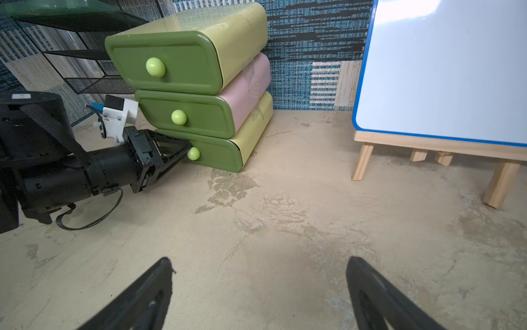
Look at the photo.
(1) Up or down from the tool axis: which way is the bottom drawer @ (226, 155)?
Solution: For pointing at the bottom drawer @ (226, 155), the required vertical shift in the end effector's frame is down.
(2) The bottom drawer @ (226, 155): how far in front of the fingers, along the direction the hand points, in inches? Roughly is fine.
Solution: 10 in from the fingertips.
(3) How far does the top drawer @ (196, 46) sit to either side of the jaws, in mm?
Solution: Maybe 83 mm to the left.
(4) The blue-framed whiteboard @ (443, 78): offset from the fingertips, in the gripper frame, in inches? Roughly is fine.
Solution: Move the gripper 9 in to the right, 3 in up and 8 in forward.
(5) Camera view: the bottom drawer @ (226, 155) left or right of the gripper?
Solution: My answer: left.
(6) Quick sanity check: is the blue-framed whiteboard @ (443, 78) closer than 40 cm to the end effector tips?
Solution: Yes
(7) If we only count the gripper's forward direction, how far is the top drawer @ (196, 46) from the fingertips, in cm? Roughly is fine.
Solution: 21 cm ahead.
